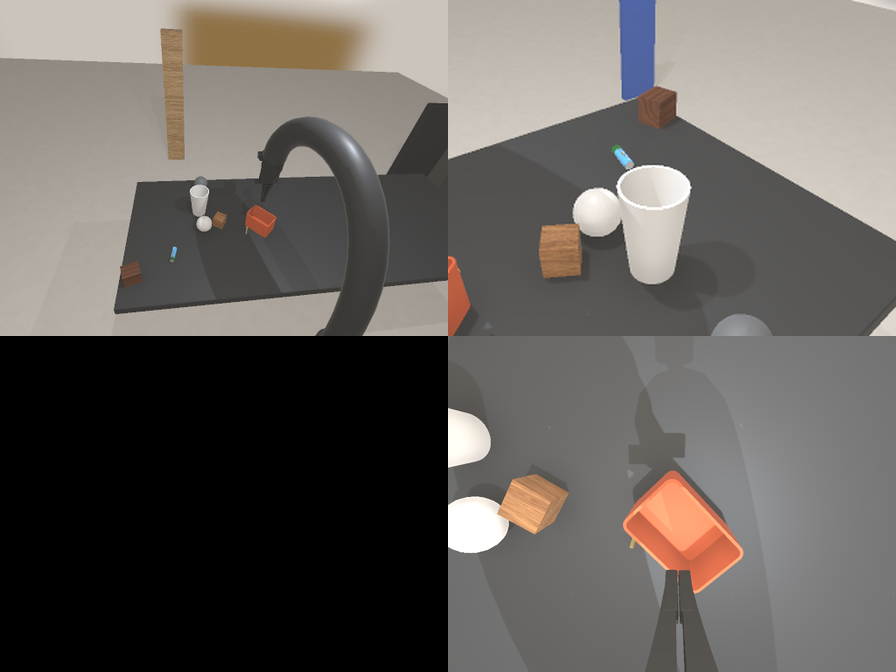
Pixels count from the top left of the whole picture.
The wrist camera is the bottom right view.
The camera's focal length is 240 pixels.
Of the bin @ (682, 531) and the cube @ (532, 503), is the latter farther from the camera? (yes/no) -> No
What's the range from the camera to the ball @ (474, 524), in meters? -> 0.221 meters
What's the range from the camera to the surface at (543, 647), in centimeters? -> 31.5 centimeters
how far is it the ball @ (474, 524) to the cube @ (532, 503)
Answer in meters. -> 0.055 meters
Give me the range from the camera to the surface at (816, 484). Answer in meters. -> 0.258 meters
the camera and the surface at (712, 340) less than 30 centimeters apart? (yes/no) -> Yes
